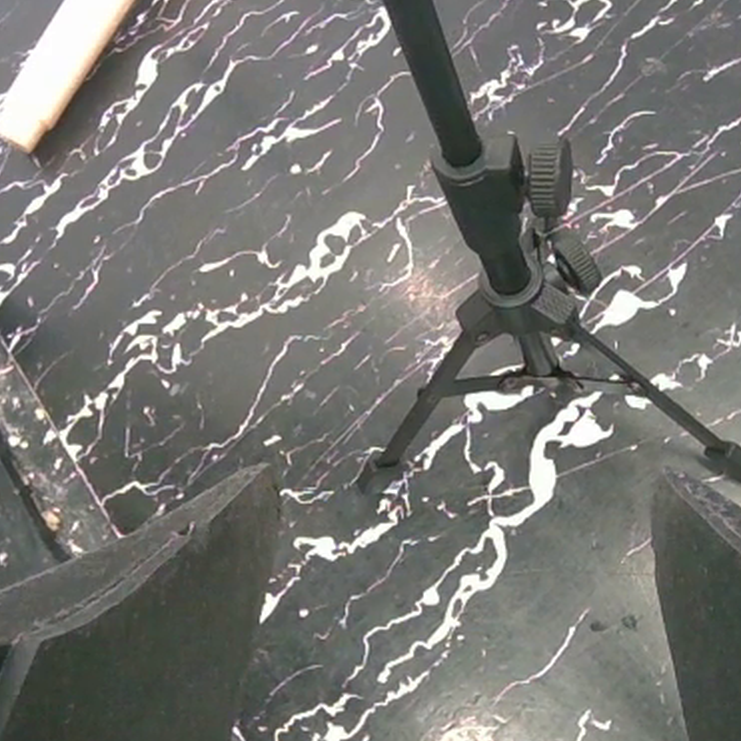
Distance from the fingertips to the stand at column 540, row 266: 13.2 cm.
